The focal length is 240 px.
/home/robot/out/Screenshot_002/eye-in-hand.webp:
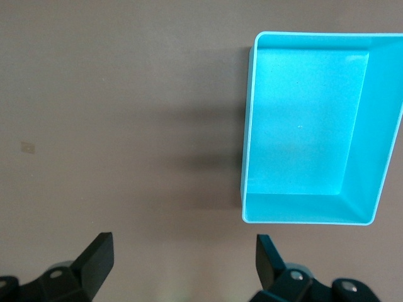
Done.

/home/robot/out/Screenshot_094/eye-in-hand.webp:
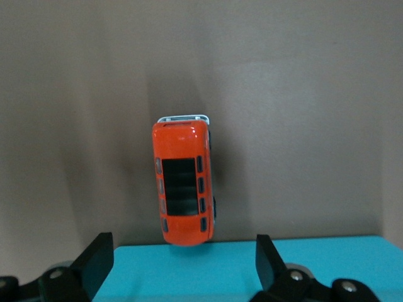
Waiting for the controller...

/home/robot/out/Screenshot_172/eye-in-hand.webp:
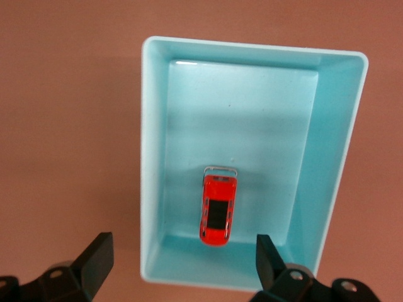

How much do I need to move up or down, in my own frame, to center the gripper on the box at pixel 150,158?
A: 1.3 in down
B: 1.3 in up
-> B
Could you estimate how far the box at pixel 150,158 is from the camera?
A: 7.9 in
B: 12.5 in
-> B
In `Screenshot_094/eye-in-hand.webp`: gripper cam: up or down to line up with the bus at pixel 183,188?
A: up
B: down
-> A
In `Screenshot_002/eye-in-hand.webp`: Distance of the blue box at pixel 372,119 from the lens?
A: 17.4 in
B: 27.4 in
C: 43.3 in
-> A
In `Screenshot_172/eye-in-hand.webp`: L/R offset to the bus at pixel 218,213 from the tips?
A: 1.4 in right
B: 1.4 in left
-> A
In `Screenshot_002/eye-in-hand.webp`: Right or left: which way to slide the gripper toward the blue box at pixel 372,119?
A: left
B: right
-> B
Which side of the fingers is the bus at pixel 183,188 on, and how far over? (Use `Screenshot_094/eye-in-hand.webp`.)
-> 0.2 in left.
